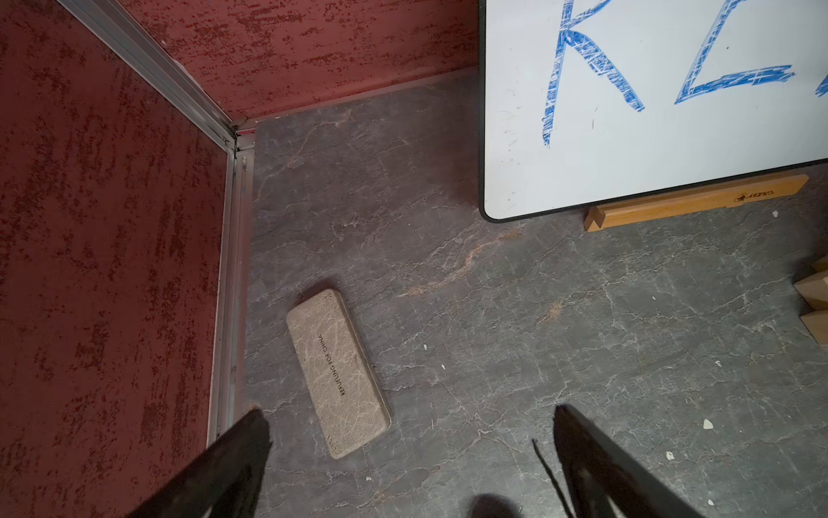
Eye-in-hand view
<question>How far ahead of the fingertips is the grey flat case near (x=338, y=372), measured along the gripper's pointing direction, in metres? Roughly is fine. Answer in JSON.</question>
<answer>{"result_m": 0.17}</answer>
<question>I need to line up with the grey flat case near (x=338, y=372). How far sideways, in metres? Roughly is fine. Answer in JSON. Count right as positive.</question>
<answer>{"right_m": -0.08}</answer>
